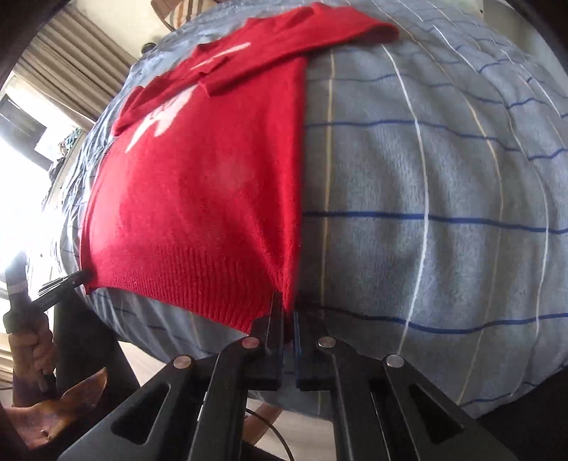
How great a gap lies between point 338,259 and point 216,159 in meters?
0.096

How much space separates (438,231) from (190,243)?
13.7 cm

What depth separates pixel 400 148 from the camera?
0.091 metres

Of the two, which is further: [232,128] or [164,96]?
[164,96]

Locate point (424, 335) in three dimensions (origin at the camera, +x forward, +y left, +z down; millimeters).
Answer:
(86, -68, 46)

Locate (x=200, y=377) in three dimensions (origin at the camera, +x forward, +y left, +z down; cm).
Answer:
(6.4, 3.2, 4.8)

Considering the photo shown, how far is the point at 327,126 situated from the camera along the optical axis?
0.350 feet

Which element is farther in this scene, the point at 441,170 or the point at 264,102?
the point at 264,102

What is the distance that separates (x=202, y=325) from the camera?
0.480 ft

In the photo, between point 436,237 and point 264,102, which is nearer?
point 436,237

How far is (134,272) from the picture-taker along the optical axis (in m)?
0.154

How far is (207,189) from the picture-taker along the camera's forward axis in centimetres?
12.6

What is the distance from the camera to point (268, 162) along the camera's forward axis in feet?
0.376

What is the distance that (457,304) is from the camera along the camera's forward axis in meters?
0.078

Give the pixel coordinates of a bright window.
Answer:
(22, 162)

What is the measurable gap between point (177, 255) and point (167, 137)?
113 millimetres

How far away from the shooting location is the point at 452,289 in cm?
8.0

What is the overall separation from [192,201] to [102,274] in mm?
179
